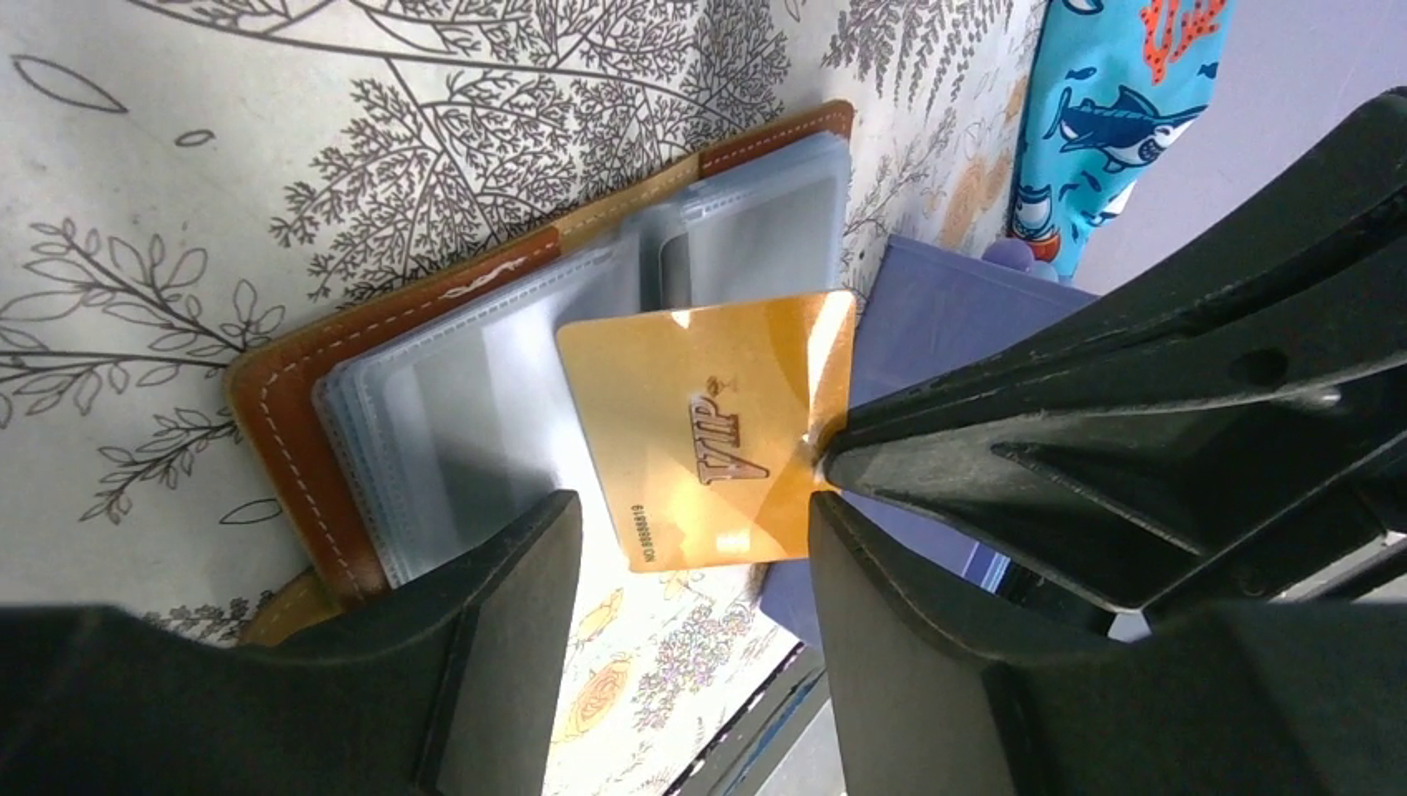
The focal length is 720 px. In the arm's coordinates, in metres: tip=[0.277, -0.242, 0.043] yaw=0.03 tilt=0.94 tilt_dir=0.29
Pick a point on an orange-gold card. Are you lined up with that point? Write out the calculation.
Orange-gold card: at (710, 385)
Going straight down, the gripper lands at: (662, 476)
Gap right in the picture ≈ 0.007 m
Gap up in the picture ≈ 0.024 m
Picture right, in the arm's axes = (cos(yaw), sin(yaw)) = (cos(0.03), sin(0.03)) = (1.000, 0.030)
Picture up, in the arm's axes = (-sin(yaw), cos(yaw)) = (-0.030, 1.000)
Move = gap right × picture right + gap up × picture up = 0.007 × (1.000, 0.030) + 0.024 × (-0.030, 1.000) = (0.006, 0.024) m
New position = tip + move = (0.277, -0.242) + (0.006, 0.024) = (0.283, -0.218) m
Distance to move = √(0.006² + 0.024²) = 0.025 m
Lined up (within 0.02 m)? 0.025 ≥ 0.02, so no
